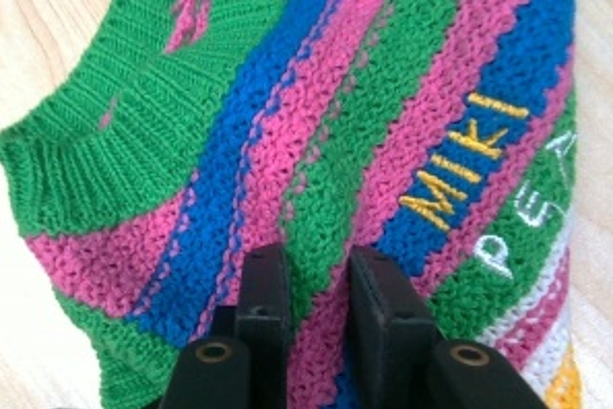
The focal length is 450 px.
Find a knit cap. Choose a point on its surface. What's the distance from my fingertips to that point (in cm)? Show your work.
Where the fingertips would meet: pixel (305, 274), depth ≈ 11.2 cm
Knit cap: pixel (329, 127), depth ≈ 9.6 cm
Forward = object depth - fingertip depth = 9.6 - 11.2 = -1.6 cm
Right of the fingertips ≈ 0.4 cm
Down from the fingertips ≈ -3.2 cm
Distance = sqrt(forward^2 + right^2 + down^2) = sqrt((-1.6)^2 + 0.4^2 + (-3.2)^2) = 3.6 cm
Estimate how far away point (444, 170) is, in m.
0.10
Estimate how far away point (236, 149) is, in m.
0.10
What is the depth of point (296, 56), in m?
0.10
